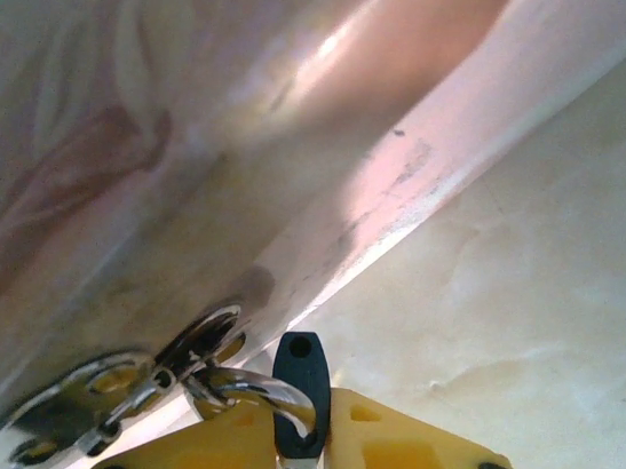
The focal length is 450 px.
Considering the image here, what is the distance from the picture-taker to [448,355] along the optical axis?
10.4cm

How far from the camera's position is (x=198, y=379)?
0.08 m

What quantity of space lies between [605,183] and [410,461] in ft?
0.22

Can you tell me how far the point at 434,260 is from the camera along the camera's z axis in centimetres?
10.6

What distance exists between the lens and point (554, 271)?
0.10 m

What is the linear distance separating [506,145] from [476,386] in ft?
0.18

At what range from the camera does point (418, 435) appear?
7.2cm

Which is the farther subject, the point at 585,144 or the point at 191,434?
the point at 585,144

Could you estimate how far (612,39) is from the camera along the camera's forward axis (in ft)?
0.30

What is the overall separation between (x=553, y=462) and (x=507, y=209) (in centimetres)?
5.5

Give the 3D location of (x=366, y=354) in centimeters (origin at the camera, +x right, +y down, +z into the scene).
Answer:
(1.3, 3.0, 11.1)

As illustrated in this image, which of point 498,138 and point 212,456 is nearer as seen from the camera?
point 212,456

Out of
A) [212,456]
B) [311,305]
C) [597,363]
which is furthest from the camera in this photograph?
[311,305]

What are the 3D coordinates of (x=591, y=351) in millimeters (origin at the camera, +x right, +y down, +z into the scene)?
(57, 24, 93)

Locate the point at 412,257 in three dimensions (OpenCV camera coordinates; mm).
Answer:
(24, 6, 108)

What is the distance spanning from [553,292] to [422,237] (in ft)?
0.10

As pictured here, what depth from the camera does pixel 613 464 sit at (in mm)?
90

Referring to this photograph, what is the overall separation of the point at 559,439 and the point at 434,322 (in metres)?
0.04

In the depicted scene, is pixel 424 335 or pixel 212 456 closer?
pixel 212 456

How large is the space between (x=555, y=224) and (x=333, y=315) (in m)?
0.06

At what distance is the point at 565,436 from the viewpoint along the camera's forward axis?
94 millimetres

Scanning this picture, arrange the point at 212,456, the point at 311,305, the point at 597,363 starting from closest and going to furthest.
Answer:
the point at 212,456 < the point at 597,363 < the point at 311,305

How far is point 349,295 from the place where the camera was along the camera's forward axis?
4.48 inches
